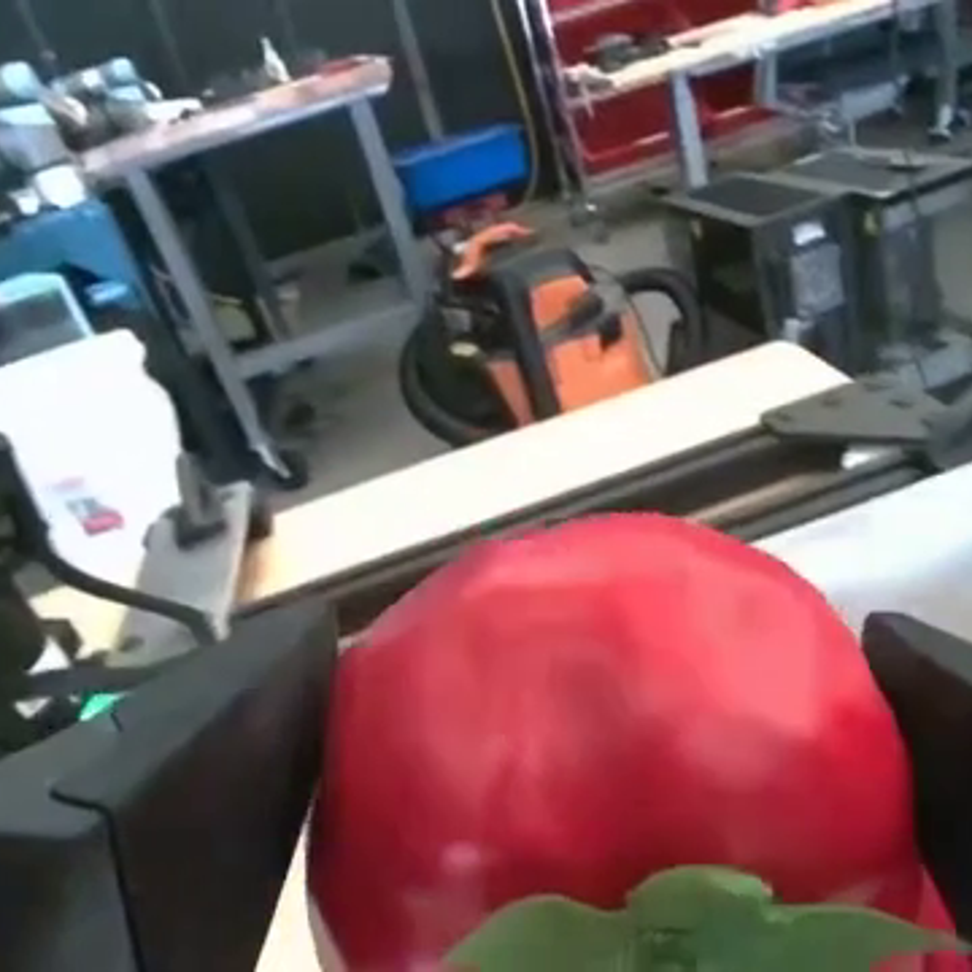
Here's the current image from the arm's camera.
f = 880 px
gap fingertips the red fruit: 3 cm
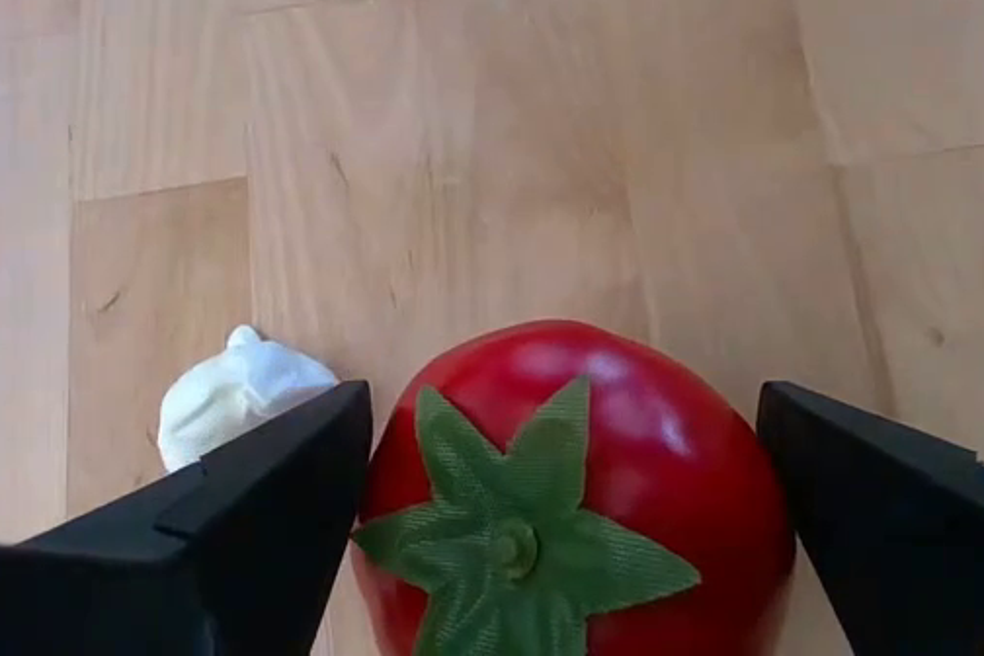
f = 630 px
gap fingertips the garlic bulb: 6 cm
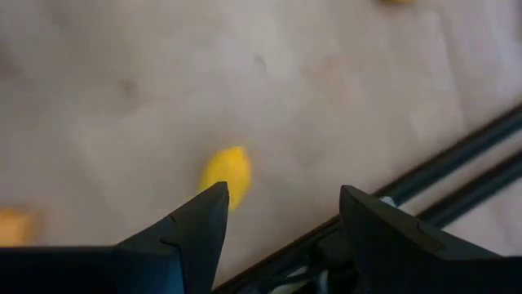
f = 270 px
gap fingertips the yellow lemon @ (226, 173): 13 cm
